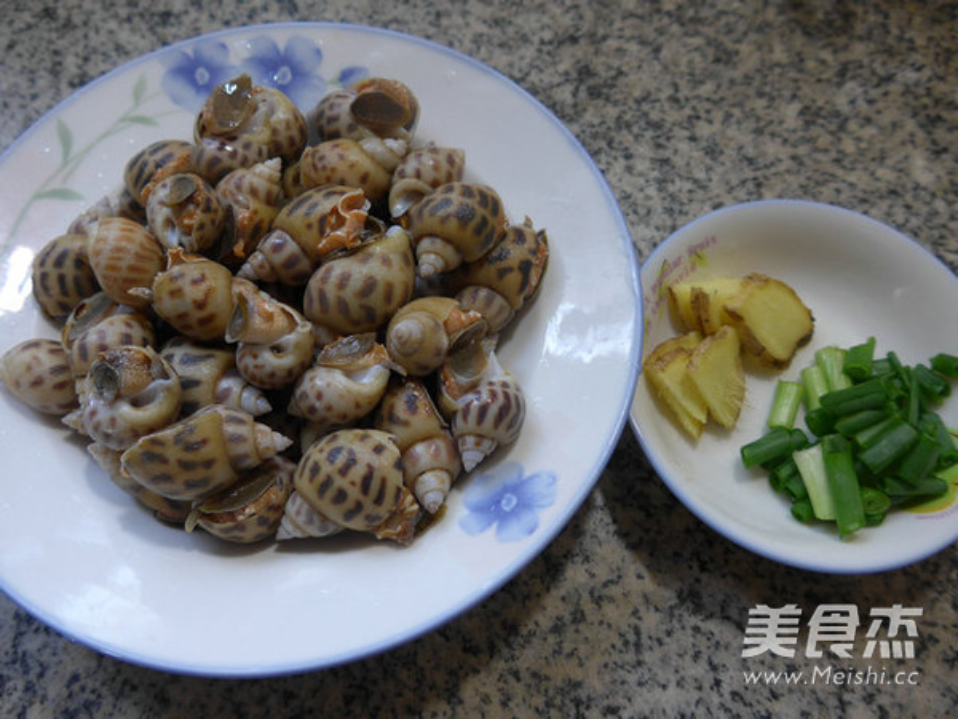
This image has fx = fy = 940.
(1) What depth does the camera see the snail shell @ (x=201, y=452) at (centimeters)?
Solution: 25.9 centimeters
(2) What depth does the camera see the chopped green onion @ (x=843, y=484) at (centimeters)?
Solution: 30.9 centimeters
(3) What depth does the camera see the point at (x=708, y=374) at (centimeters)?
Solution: 32.9 centimeters
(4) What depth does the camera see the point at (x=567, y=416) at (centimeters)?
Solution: 28.4 centimeters
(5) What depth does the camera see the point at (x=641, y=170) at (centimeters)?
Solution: 39.7 centimeters
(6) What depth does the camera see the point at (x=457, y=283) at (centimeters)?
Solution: 30.6 centimeters
